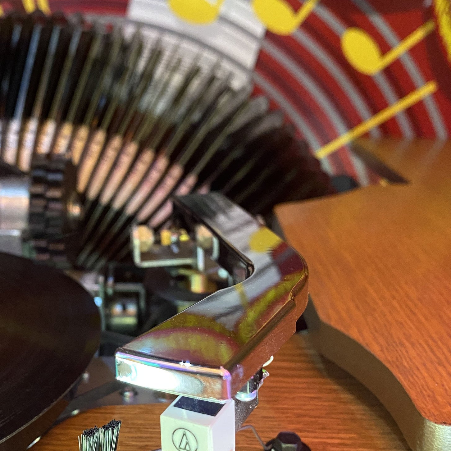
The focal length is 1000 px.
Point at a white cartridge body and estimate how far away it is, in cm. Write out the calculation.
Position in the image: (199, 434)
Opposite edges: (161, 421), (234, 445)
Apparent size = sqrt((234 - 161)^2 + (445 - 421)^2) = 77 px
Physical size: about 1.9 cm
Depth = focal length * physical size / apparent size = 1000 * 1.9 / 77 = 24.7 cm
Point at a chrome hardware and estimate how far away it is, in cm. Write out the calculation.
Position in the image: (226, 313)
Opposite edges: (173, 393), (270, 231)
Apparent size = sqrt((270 - 173)^2 + (393 - 231)^2) = 189 px
Physical size: about 4.8 cm
Depth = focal length * physical size / apparent size = 1000 * 4.8 / 189 = 25.4 cm
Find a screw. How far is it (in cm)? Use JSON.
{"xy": [288, 449], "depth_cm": 30.1}
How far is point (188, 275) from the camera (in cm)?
37.0
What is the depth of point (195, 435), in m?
0.25
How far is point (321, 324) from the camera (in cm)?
32.9
